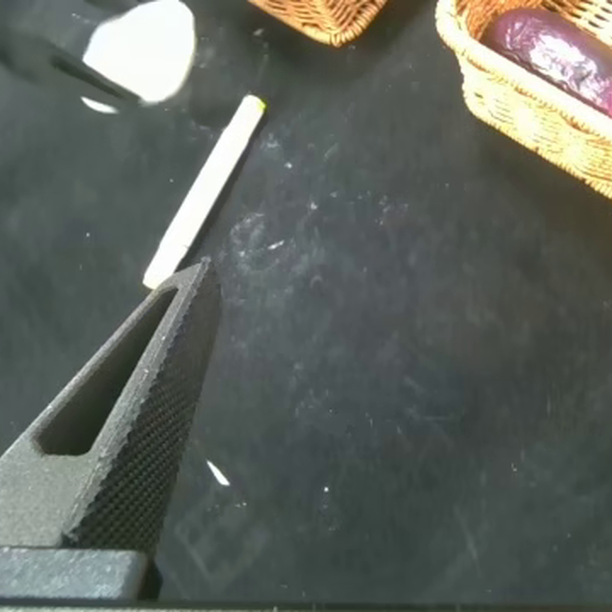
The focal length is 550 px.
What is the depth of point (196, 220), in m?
0.391
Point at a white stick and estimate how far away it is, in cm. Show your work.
Position in the image: (215, 175)
Endpoints: (150, 288), (257, 98)
Apparent span = √((257 - 150)² + (288 - 98)²) = 218 px
Real span ≈ 15.5 cm
Depth = focal length × real span / apparent span = 550 × 15.5 / 218 = 39.1 cm
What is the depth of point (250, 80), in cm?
41.3
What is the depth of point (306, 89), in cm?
39.1
